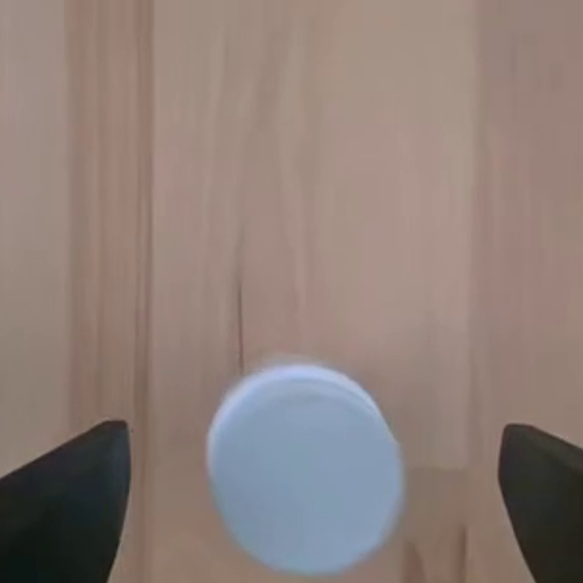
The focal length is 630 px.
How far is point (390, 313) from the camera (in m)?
0.19
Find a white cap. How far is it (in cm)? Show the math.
Position in the image: (304, 452)
Opposite edges: (220, 510), (387, 427)
Apparent size = √((387 − 220)² + (510 − 427)²) = 186 px
Actual size ≈ 3.6 cm
Depth = focal length × actual size / apparent size = 630 × 3.6 / 186 = 12.2 cm
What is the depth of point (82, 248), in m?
0.19
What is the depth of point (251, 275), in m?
0.19
